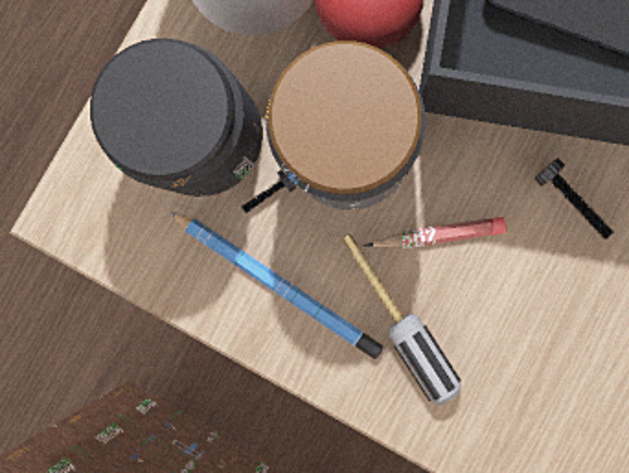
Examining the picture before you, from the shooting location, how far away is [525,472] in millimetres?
540

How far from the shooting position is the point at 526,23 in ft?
1.77

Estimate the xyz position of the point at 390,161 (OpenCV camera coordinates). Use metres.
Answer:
(0.035, -0.034, 0.411)

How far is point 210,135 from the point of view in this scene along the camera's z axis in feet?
1.44

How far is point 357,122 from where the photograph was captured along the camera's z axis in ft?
1.35

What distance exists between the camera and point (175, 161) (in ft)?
1.44

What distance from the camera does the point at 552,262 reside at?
1.771 feet

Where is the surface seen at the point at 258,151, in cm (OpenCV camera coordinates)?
(-3.3, -5.0, 53.8)

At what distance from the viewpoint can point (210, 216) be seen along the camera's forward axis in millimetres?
552

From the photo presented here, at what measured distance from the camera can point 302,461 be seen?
4.345ft

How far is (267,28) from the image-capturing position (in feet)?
1.76
